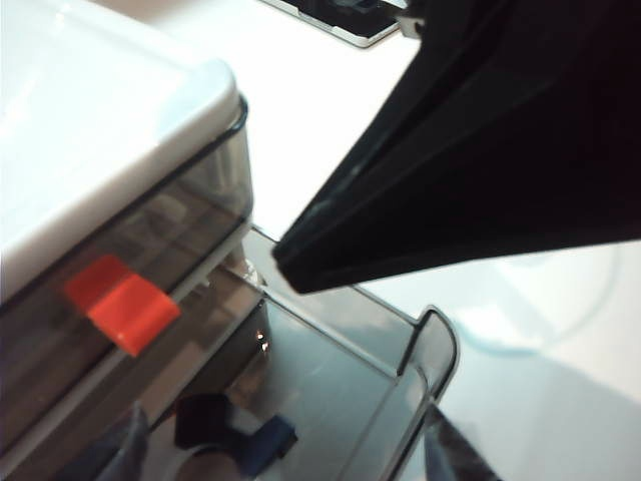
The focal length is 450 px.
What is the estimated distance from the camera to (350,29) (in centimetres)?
43.5

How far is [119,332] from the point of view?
106mm

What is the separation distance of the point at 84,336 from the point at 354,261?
72mm

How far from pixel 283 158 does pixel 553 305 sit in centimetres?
20.2

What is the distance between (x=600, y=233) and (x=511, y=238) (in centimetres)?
1.8

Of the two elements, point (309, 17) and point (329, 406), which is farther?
point (309, 17)

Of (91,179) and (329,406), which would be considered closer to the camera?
(91,179)

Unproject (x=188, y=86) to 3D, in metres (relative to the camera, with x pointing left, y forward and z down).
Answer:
(0.037, 0.120, -0.041)

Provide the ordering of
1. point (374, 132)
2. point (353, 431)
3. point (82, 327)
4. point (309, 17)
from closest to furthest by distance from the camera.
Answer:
point (374, 132), point (82, 327), point (353, 431), point (309, 17)

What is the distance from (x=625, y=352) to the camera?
0.818 feet

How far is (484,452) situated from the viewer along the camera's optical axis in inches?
8.46

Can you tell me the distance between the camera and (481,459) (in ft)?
0.265

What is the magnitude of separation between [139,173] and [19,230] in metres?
0.026

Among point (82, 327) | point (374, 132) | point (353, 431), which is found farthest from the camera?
point (353, 431)

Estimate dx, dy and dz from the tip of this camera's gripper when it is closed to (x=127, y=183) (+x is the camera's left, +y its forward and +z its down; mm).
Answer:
(34, 4, -50)

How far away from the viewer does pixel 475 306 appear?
0.264 meters

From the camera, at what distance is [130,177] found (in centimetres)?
9.9

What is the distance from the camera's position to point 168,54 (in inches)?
5.06

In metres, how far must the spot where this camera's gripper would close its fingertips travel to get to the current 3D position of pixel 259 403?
0.139

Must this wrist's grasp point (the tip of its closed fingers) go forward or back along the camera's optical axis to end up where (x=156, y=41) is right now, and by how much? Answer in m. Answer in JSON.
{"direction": "forward", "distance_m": 0.038}

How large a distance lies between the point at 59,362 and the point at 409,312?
0.187 metres

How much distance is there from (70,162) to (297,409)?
0.164 m

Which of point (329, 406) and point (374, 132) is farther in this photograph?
point (329, 406)

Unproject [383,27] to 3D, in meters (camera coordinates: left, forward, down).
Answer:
(-0.052, 0.439, -0.206)

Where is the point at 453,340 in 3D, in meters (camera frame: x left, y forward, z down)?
(-0.039, 0.143, 0.031)

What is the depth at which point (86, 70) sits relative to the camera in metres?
0.123

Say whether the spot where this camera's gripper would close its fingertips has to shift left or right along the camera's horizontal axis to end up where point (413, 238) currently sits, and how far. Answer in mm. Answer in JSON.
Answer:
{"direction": "right", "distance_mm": 26}
